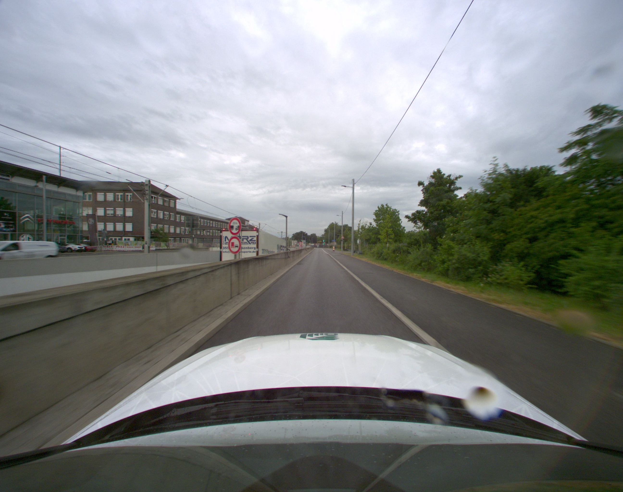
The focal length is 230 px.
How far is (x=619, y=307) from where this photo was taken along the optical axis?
4307 millimetres

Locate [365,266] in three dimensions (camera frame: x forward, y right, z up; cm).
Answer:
(1626, 350, -148)

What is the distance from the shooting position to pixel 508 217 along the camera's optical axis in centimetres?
965

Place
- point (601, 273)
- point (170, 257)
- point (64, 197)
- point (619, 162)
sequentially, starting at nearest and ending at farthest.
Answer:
point (601, 273), point (619, 162), point (170, 257), point (64, 197)

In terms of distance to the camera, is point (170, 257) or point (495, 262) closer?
point (495, 262)

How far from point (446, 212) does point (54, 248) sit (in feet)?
106

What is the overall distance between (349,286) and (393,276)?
3266 millimetres

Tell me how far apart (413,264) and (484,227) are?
4.35 meters

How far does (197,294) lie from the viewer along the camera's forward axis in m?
4.50

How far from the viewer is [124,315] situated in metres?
2.81

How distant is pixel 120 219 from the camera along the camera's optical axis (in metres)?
60.3

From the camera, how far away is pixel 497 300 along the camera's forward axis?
594 centimetres

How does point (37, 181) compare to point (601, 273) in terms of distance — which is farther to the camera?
point (37, 181)

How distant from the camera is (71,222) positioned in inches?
1610

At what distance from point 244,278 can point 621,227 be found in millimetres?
11166

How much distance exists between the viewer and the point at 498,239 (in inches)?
422

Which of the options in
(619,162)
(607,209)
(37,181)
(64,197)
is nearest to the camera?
(607,209)

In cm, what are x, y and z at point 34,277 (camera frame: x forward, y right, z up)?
(960, -1158, -132)

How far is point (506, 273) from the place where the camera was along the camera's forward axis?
7606mm

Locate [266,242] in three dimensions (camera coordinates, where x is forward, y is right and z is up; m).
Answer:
(17.99, -3.78, 0.15)

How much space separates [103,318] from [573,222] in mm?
12160

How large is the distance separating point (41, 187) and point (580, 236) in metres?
59.1

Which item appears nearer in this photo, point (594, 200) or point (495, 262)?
point (594, 200)
